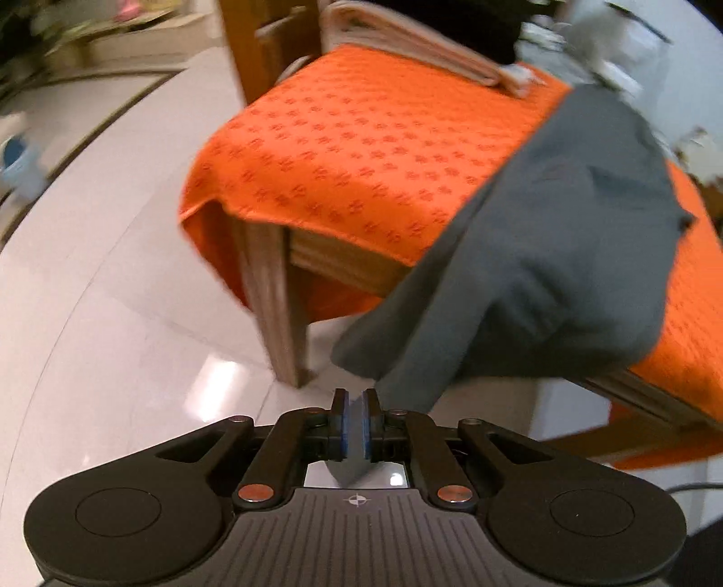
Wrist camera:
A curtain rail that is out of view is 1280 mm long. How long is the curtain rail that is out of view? The curtain rail is 1280 mm long.
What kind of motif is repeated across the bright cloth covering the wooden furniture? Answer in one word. Flowers
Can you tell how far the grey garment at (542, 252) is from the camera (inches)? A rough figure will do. 8 inches
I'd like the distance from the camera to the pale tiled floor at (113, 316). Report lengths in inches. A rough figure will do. 36 inches
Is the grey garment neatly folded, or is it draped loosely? It is draped loosely, with part of it hanging down.
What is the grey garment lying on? It is lying on an orange cloth that covers a piece of wooden furniture.
